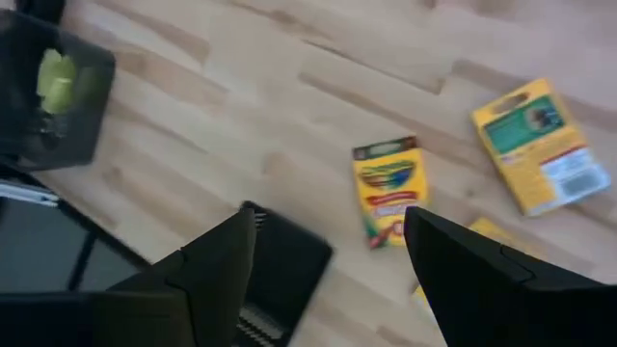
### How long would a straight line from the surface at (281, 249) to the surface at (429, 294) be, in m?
0.302 metres

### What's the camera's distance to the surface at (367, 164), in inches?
13.6 inches

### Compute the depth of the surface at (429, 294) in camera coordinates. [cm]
9.9 centimetres

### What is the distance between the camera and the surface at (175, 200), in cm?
43.6 centimetres

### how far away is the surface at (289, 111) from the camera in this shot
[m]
0.381 metres

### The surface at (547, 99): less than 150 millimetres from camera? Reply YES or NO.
NO

